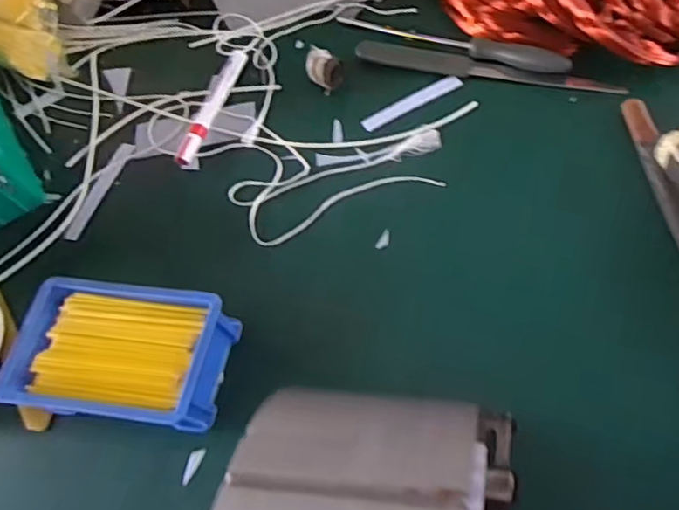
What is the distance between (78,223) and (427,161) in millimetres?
332

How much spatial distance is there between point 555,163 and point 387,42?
23.0 cm

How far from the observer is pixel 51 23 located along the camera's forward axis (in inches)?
25.96

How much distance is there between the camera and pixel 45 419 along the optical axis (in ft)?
1.595

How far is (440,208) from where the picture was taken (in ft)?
1.654

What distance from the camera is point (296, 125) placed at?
577 millimetres

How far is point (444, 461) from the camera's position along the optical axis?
225mm

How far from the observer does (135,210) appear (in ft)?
1.890

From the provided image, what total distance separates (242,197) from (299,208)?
0.197ft

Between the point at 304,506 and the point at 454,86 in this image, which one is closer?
the point at 304,506

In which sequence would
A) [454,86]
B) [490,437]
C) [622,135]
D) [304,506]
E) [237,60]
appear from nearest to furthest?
1. [304,506]
2. [490,437]
3. [622,135]
4. [454,86]
5. [237,60]

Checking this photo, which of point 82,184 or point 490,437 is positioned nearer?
point 490,437

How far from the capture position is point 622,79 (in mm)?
553

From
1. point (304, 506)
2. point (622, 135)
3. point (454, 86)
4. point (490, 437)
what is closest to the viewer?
point (304, 506)

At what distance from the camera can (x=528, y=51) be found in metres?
0.538

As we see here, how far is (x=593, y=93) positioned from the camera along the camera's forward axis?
1.706 feet

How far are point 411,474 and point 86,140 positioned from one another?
1.712 feet

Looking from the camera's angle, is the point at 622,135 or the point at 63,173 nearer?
the point at 622,135

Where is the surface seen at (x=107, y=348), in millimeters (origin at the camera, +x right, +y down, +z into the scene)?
(-173, 74, 479)

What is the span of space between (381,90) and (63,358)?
1.208 feet

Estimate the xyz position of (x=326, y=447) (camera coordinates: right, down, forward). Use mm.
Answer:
(-3, 82, 239)

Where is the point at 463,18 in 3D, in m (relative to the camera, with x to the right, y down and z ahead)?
(0.144, -0.264, 0.609)
